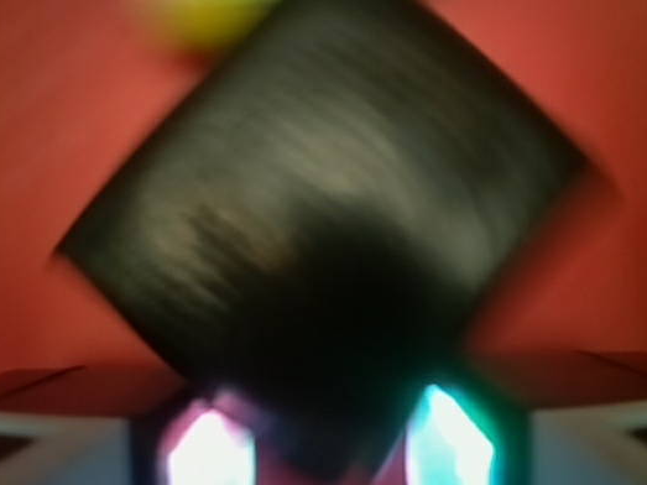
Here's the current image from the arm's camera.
What's the 3D distance the surface at <584, 78> to the surface at <584, 29>? Give it in m. Format: JSON Answer: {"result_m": 0.009}
What is the depth value of the surface at <595, 55>? Give it in m. Format: JSON Answer: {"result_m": 0.066}
Depth of the surface at <638, 330> from the viewer? Give it in m. Format: JSON Answer: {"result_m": 0.068}
